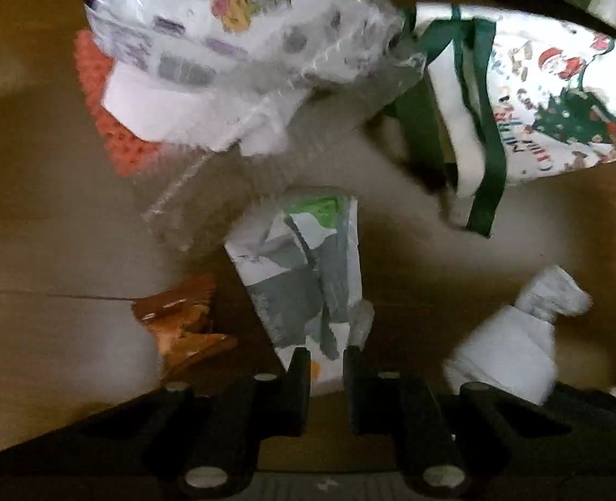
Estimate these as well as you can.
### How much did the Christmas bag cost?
The photo can't show its price.

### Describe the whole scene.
Several wrappers, bags and pieces of plastic are scattered on a dark brown wooden surface. A Christmas-patterned bag is at the upper right, a white bundled item is at the lower right, and a small orange-brown wrapper is on the left. Black gripper jaws reach in from the bottom edge toward a crumpled grey, white and green wrapper in the middle.

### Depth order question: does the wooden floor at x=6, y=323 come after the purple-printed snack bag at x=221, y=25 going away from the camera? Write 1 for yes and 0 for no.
1

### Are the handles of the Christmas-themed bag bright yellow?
No, they're dark green.

